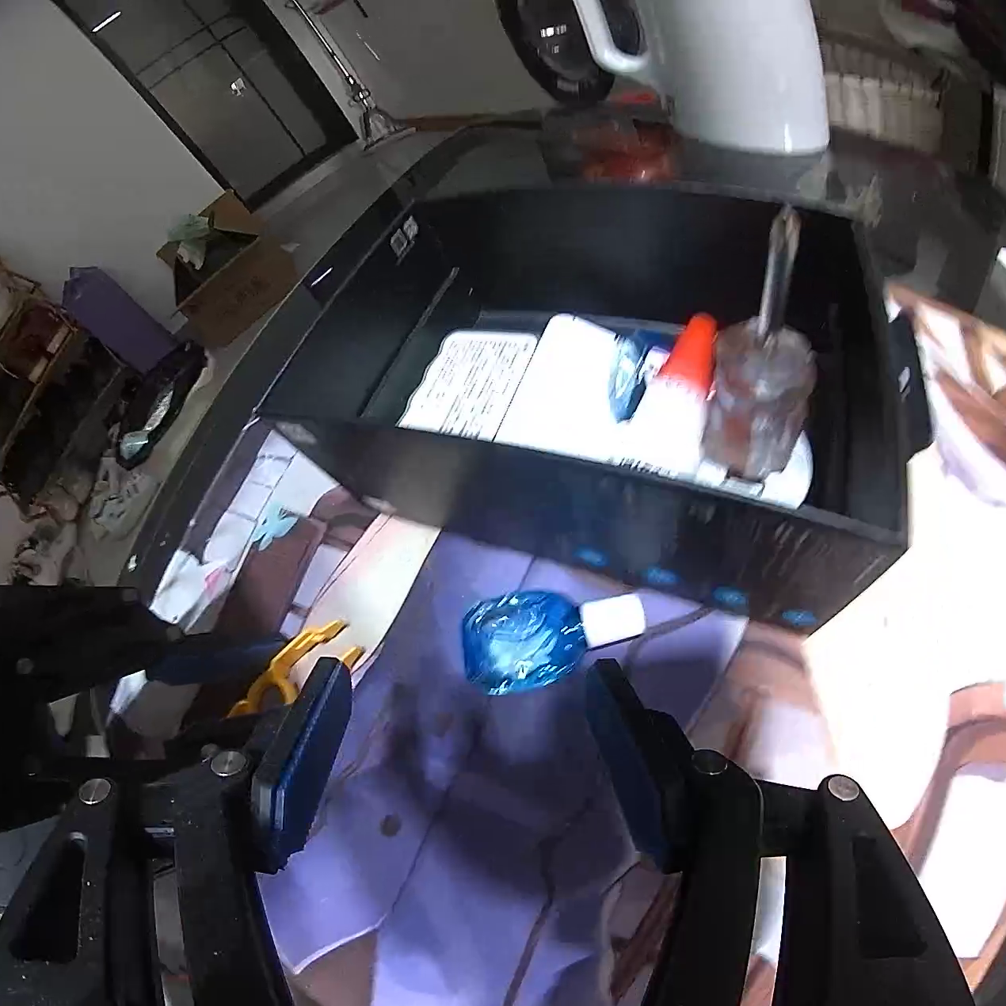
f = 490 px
[request] If a vertical line is drawn on the image halfway between the small blue bottle near x=524, y=645 and the glue bottle near x=683, y=371, is the small blue bottle near x=524, y=645 to its left or right?
[reply] Left.
[request] Between the glue bottle near x=683, y=371 and the image centre, which has the larger pixel x-coordinate, the object or the centre?
[reply] The object.
